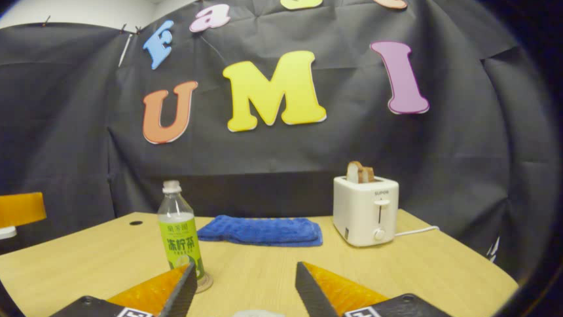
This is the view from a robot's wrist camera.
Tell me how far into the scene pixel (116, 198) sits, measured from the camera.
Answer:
About 0.793 m.
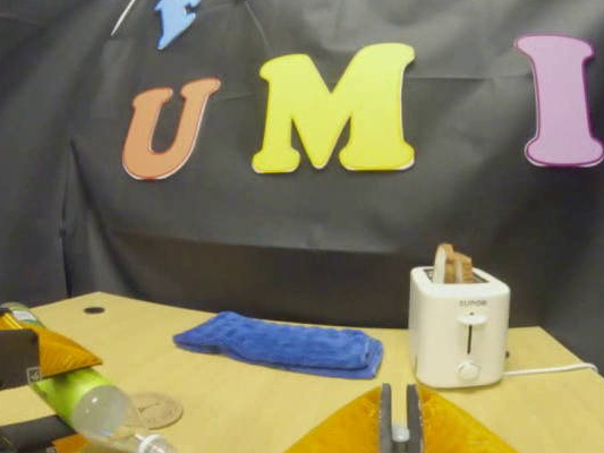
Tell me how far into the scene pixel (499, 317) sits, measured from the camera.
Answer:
About 0.392 m.
